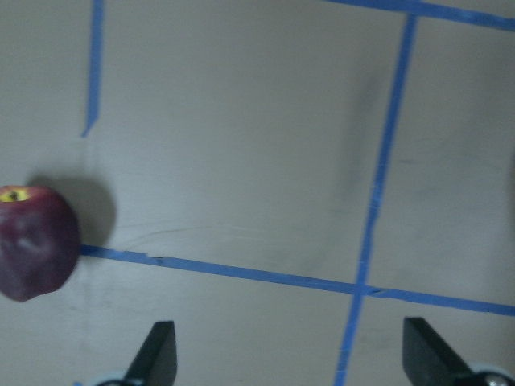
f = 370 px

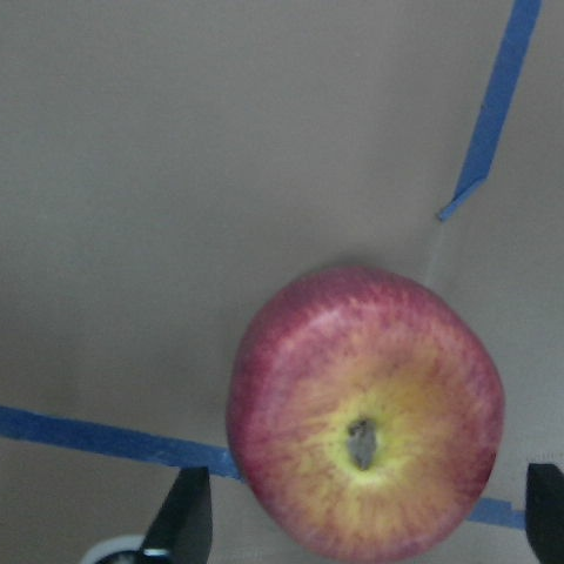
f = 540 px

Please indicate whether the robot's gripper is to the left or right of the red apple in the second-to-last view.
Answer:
right
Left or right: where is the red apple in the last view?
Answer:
right
